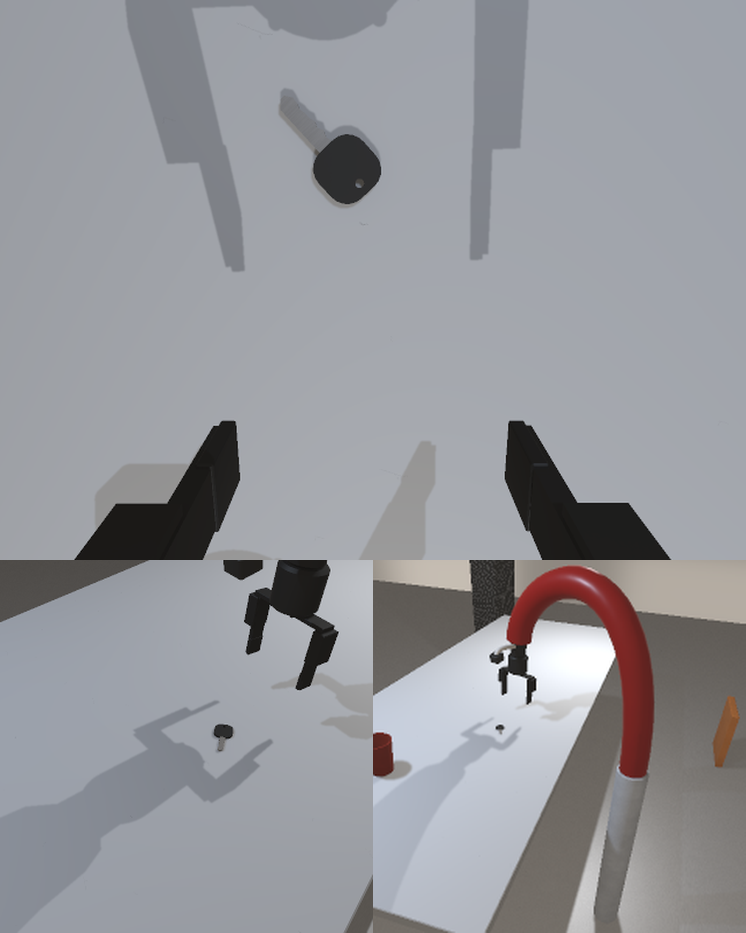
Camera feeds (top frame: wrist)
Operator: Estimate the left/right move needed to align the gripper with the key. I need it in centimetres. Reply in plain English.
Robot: The off-center distance of the key from the gripper centerline is 1.6 centimetres to the left.
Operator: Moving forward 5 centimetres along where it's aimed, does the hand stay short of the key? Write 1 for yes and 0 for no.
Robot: 1
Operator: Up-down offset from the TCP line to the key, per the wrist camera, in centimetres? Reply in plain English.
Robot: Viewed through the wrist-mounted camera, the key is displaced vertically from the gripper's boresight by 10.1 centimetres up.
